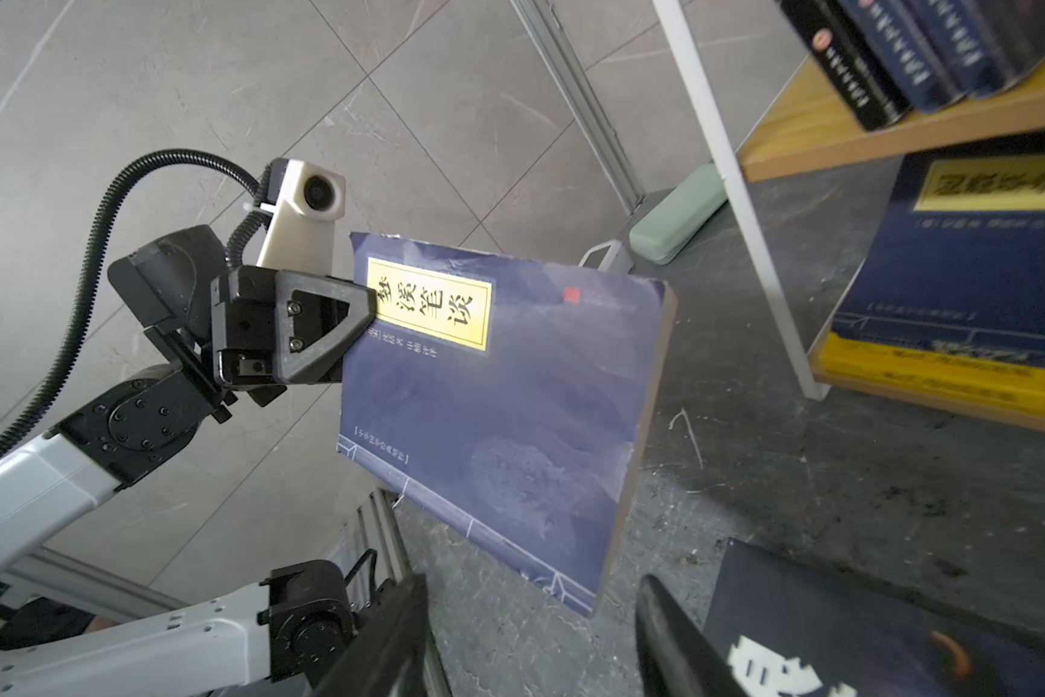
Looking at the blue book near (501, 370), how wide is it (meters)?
Something like 0.125 m.

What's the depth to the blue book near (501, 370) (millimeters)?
187 mm.

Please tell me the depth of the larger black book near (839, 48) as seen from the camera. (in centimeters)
About 15.9 cm.

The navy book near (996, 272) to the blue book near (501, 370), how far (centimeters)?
About 27.7 cm.

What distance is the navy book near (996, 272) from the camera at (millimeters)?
223 mm, roughly.

